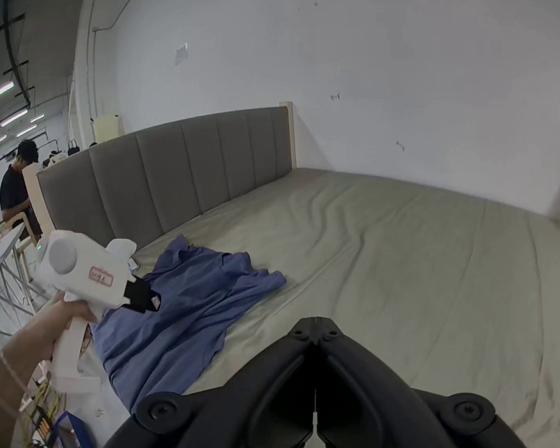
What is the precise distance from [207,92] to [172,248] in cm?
139.3

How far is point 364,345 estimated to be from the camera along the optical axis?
28.9 cm

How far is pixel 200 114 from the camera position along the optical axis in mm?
1589

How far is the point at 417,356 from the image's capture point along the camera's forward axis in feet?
0.815

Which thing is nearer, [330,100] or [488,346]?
[488,346]

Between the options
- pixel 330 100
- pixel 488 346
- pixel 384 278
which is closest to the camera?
pixel 488 346

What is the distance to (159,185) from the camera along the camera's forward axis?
0.656 meters

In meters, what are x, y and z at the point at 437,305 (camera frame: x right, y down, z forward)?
(0.284, 0.151, 0.317)

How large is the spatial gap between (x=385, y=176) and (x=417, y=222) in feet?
1.571

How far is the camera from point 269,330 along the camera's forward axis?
0.344 meters

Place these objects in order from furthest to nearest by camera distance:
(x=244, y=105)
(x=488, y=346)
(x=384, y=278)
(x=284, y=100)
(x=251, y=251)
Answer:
(x=244, y=105), (x=284, y=100), (x=251, y=251), (x=384, y=278), (x=488, y=346)

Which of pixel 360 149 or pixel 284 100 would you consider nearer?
pixel 360 149

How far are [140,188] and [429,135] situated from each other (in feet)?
3.669

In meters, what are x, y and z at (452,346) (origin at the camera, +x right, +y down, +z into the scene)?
(0.264, 0.196, 0.239)

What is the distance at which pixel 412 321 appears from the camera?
0.305 m

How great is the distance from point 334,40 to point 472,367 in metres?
1.265

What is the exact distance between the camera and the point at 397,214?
629 millimetres

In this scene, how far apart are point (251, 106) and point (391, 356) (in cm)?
142.1

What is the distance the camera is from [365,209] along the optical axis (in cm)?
68.1

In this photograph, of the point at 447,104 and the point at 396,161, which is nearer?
the point at 447,104

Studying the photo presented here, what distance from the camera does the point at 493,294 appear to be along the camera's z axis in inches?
11.41

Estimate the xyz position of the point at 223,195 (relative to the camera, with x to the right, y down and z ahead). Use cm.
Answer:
(-23.1, -11.4, 88.3)

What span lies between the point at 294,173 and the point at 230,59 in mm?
932
